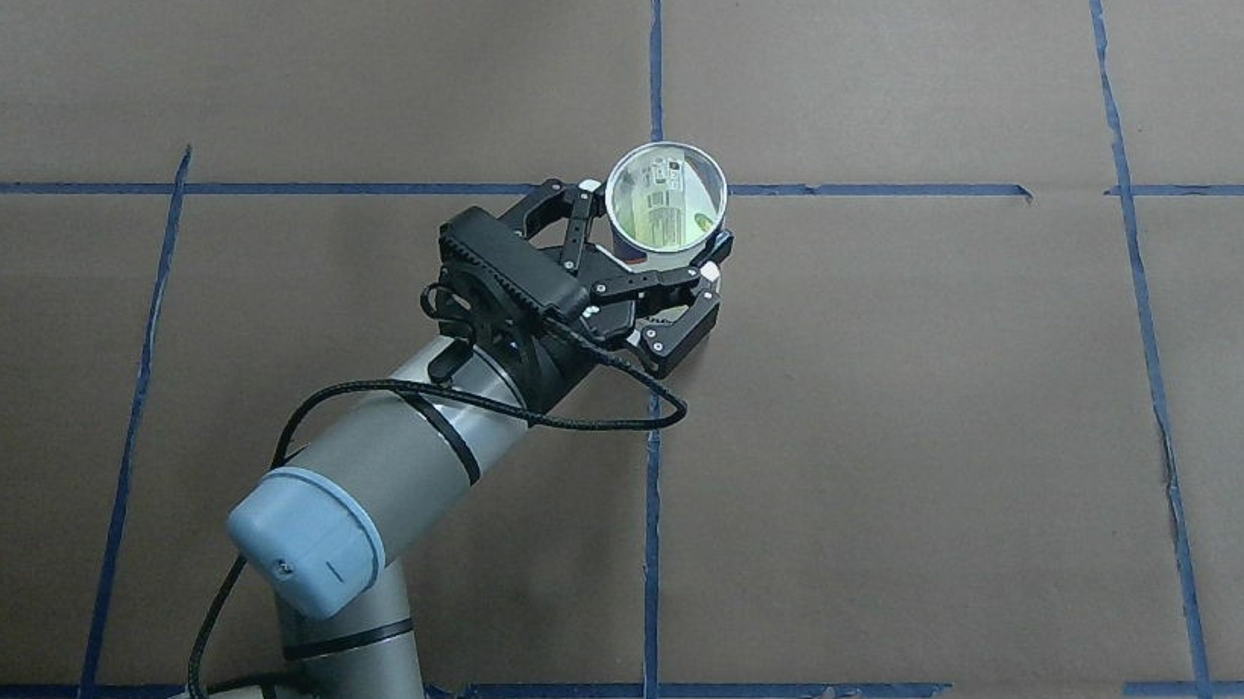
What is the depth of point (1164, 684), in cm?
76.0
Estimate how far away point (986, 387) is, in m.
0.839
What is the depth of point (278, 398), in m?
0.828
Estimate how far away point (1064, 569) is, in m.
0.790
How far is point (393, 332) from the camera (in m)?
0.852
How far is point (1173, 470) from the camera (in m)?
0.818
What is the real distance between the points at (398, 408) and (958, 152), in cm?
55.7
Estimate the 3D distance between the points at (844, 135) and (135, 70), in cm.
62.4
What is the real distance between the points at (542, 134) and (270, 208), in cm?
23.5
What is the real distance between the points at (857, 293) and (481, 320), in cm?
39.2
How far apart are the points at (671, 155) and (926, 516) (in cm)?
33.8
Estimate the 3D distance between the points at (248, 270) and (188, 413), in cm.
12.3
